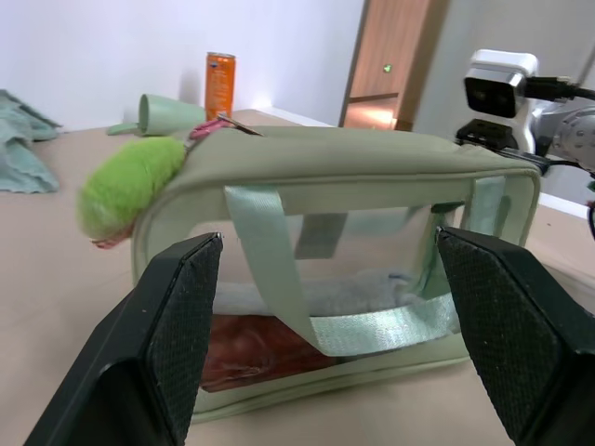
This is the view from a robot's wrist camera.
In camera coordinates, point (522, 90) has a depth of thirty-two centimetres.
Measured from the camera, point (164, 423) is six centimetres away.
Of point (468, 268) and point (418, 321), the shallower in depth is point (468, 268).
The distance from the camera to point (136, 182) is fifteen centimetres.
